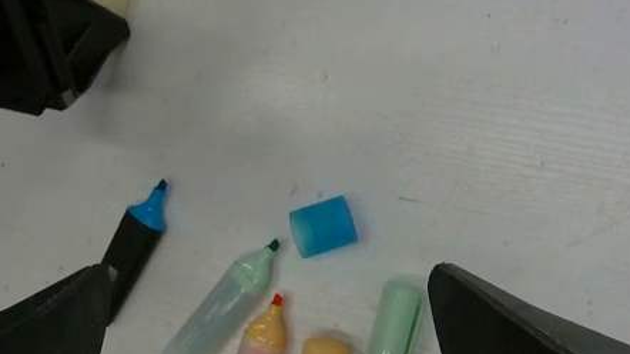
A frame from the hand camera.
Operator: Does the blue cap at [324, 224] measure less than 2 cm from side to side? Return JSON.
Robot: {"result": false}
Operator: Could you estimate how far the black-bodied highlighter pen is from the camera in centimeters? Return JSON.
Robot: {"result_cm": 33.1}
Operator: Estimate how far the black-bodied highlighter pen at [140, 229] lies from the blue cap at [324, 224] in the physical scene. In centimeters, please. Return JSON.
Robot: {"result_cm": 11.2}
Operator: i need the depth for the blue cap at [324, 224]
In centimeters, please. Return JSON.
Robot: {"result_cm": 29.4}
